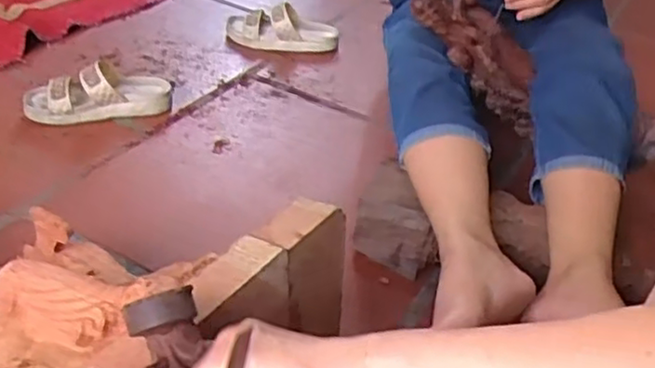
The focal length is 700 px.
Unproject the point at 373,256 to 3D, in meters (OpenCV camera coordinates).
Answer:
(0.060, 0.093, 0.909)

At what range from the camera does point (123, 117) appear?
1.125 meters

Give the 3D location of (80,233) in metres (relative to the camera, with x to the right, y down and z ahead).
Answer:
(-0.320, 0.065, 0.909)

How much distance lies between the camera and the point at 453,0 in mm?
963

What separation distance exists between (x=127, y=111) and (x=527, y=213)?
2.091 feet

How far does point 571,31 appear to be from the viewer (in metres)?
0.971

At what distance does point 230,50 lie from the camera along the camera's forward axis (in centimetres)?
138.6

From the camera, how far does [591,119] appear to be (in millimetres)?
889

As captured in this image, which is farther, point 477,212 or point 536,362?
point 477,212

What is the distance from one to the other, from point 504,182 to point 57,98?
2.425ft

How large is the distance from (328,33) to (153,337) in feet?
3.430

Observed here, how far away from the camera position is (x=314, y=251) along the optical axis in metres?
0.647

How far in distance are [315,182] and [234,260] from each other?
514mm

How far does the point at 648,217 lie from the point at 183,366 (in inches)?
33.96

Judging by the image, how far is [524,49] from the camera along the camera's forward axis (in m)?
1.037

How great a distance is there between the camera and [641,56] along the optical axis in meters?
1.608

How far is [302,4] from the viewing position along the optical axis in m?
1.622

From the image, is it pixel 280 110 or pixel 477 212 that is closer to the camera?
pixel 477 212

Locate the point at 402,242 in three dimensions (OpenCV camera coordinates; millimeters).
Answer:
(94, 73, 882)

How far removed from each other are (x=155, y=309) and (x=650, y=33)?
1546 mm

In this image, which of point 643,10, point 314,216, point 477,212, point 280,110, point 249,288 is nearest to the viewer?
point 249,288

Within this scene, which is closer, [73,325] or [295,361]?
[295,361]

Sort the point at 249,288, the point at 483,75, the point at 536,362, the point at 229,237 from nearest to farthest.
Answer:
the point at 536,362
the point at 249,288
the point at 229,237
the point at 483,75
